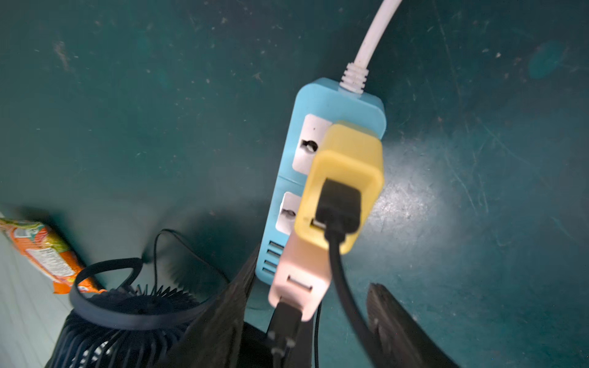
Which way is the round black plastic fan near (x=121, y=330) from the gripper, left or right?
left

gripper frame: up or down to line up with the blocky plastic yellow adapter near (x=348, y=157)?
up

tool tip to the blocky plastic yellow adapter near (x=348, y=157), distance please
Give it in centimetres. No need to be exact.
6 centimetres

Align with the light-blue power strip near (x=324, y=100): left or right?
right

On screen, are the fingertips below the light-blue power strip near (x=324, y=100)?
yes

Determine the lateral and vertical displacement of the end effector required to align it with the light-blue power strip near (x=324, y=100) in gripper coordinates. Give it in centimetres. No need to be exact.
right: 1 centimetre; up: 8 centimetres

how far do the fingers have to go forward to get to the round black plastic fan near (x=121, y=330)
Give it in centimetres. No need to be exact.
5 centimetres

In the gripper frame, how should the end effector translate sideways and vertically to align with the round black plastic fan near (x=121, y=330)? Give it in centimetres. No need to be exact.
left: 17 centimetres; down: 12 centimetres

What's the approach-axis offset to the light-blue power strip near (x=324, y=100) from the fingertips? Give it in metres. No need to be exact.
0.04 metres

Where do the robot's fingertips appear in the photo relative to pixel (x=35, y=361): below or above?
above

